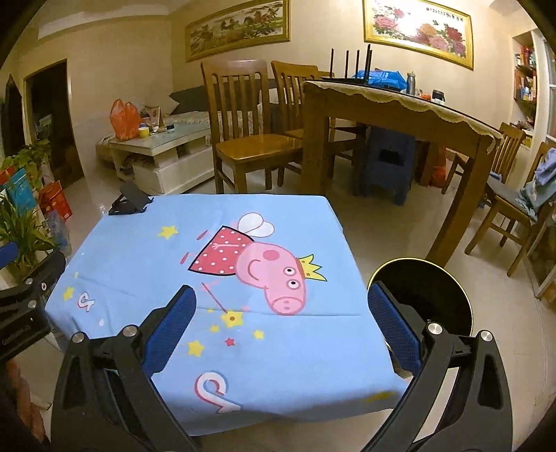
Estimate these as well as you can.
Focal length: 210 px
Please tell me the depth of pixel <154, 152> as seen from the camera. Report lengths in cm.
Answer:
It's roughly 116 centimeters from the lens.
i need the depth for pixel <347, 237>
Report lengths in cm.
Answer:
114 centimeters or so.
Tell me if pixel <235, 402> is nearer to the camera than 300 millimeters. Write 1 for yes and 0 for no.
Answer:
1
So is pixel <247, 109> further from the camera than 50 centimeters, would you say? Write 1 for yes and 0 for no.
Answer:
1
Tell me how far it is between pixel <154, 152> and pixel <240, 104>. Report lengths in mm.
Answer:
It's about 634 millimeters.
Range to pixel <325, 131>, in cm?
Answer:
Roughly 85 centimeters from the viewpoint.
